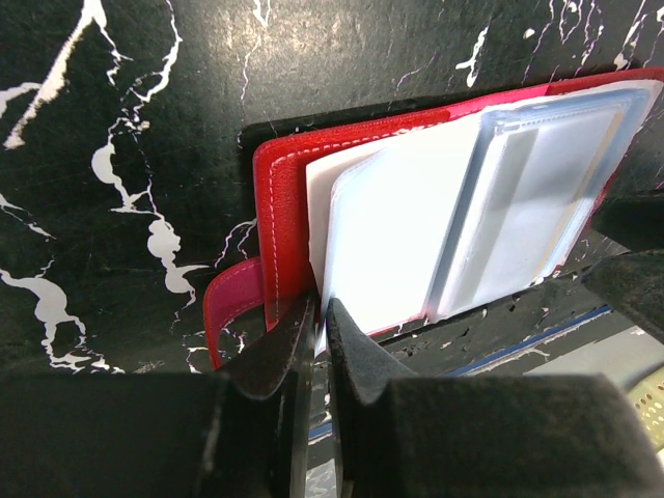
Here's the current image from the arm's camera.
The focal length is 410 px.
Q: What is the depth value of point 399,444 in millimetres?
A: 31mm.
Q: Answer this for the image: point 53,216 closer to the camera than point 513,350?
A: Yes.
Q: What's the straight distance from point 492,29 over to point 399,444 in millimetres?
A: 118mm.
Q: What is the true 3D distance from point 513,350 to point 188,55 in millimetres?
A: 292mm.
Q: dist point 53,216 to point 380,269 in millimetres?
A: 99mm.
Q: Need to know the nearer one: point 380,269 or point 492,29.
A: Point 492,29.
